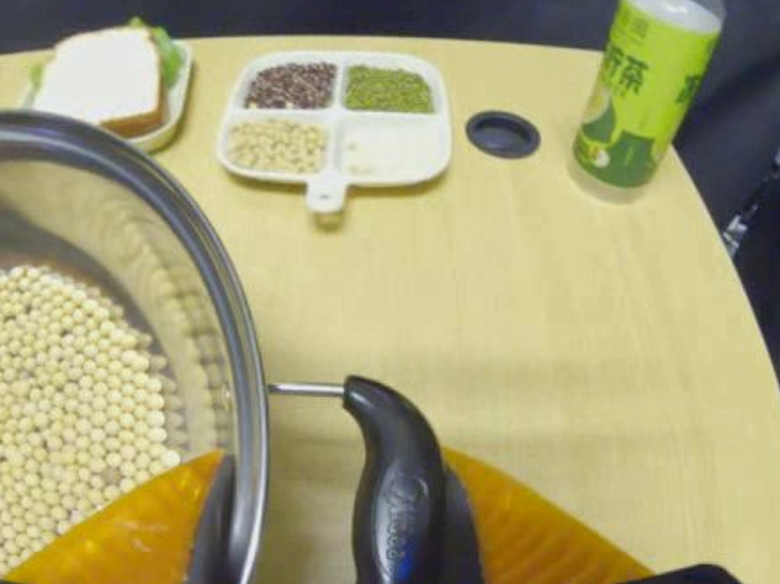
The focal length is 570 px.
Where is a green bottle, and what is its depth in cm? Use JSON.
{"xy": [674, 4], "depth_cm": 24.2}
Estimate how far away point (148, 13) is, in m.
0.591
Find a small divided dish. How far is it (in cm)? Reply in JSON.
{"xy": [380, 146], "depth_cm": 38.6}
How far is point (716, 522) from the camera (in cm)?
20.6
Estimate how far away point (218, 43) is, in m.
0.507
